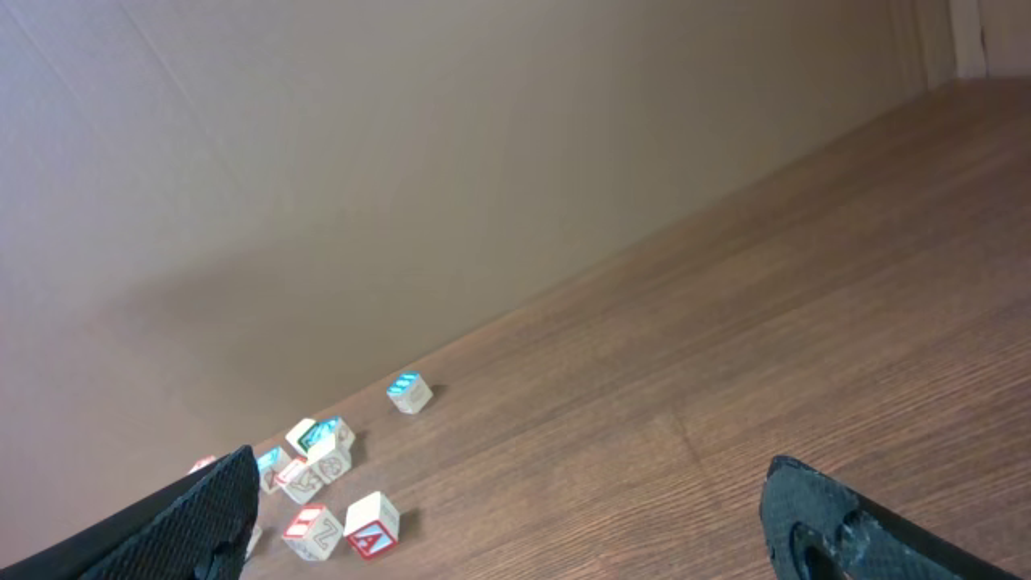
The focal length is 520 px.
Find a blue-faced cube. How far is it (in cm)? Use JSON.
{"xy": [409, 393], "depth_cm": 53.9}
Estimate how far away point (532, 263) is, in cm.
62.8
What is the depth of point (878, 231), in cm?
42.2
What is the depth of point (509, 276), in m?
0.63
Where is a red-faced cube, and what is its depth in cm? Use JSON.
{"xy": [374, 517], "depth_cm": 37.7}
